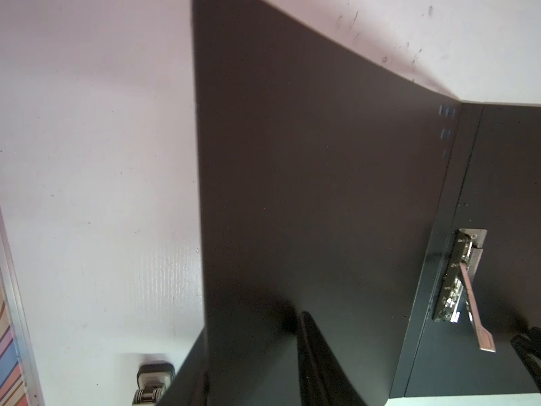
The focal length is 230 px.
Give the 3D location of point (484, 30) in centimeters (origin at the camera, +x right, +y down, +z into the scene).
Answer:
(16.4, -12.4, 18.5)

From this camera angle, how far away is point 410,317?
0.818 feet

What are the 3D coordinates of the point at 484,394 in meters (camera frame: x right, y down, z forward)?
(0.259, 0.218, 0.299)

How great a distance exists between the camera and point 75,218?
0.605ft

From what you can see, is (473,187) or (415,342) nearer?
(473,187)

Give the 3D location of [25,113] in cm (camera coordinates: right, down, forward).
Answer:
(-18.6, -6.3, 16.0)

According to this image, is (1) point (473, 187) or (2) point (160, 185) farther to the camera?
(1) point (473, 187)

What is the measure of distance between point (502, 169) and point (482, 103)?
0.058 metres

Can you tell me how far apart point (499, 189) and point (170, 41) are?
30.0cm

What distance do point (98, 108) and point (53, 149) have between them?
0.049 metres

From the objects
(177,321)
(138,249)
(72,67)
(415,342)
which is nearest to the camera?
(72,67)

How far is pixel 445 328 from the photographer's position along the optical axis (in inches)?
10.17

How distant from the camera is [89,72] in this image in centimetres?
15.8

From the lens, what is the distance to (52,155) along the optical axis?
0.169 m

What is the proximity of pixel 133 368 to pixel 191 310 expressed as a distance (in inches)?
3.65

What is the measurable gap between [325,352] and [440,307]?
0.241 meters

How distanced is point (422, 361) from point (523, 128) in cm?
23.8

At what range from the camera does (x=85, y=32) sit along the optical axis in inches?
5.96

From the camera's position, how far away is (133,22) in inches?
6.05

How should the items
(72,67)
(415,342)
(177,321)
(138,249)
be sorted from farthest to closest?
(415,342)
(177,321)
(138,249)
(72,67)

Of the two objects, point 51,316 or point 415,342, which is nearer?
point 51,316

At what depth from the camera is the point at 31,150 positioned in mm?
167

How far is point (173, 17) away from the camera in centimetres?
15.6
